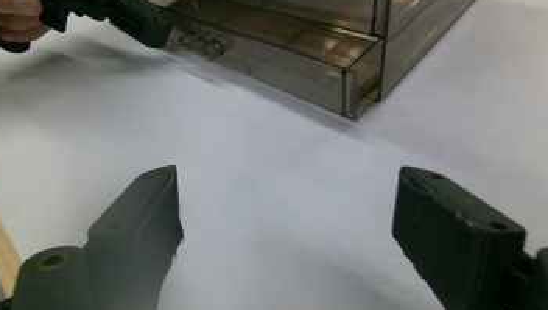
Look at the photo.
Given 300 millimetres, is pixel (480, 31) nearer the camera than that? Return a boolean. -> true
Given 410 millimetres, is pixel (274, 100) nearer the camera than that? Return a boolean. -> true
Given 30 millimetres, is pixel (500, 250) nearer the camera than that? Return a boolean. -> false
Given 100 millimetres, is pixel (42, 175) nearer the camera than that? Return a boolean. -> false
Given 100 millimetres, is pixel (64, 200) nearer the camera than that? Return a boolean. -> false
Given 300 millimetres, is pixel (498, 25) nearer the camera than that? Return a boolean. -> true
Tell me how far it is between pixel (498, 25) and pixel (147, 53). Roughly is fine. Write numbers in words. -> two hundred forty-two millimetres
